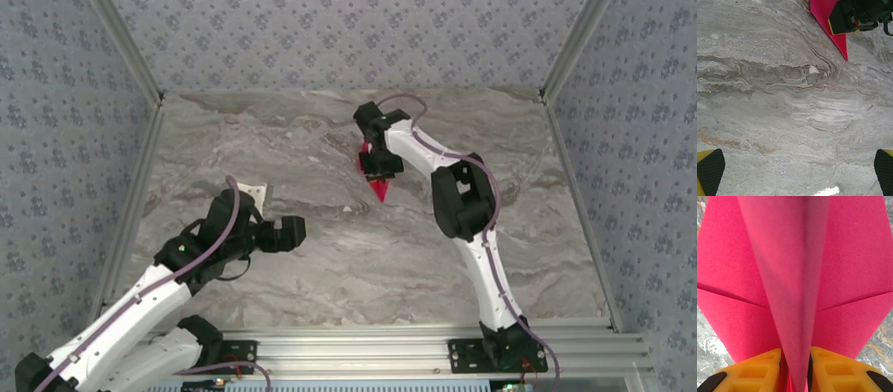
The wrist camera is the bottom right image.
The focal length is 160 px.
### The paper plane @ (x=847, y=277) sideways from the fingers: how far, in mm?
Probably 25 mm to the right.

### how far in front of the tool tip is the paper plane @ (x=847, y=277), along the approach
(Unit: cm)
Approximately 0.6 cm.

